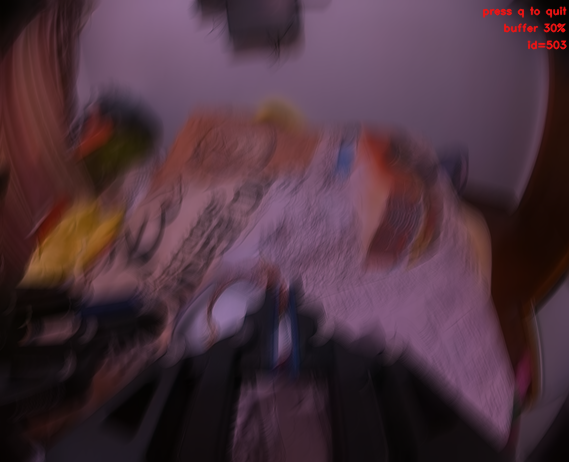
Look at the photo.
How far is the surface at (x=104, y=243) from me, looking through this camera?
Roughly 0.389 m
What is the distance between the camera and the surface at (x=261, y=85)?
Roughly 1.053 m
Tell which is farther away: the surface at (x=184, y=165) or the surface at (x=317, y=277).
The surface at (x=184, y=165)
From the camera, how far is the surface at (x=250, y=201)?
Roughly 0.288 m
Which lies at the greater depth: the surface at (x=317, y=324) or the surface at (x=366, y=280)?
The surface at (x=366, y=280)
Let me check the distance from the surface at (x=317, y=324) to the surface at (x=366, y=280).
Roughly 0.141 m
